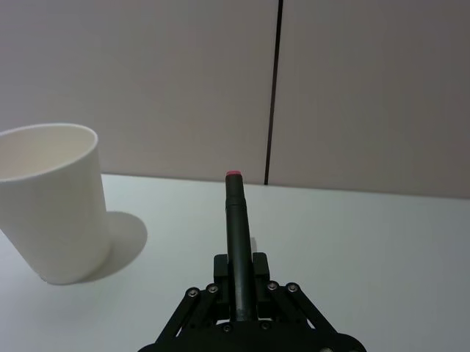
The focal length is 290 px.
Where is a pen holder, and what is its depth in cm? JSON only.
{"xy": [51, 213], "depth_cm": 21.2}
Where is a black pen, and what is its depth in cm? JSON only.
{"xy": [235, 221], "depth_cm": 17.5}
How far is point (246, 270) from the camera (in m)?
0.15
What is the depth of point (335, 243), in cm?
29.1
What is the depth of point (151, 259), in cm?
27.7
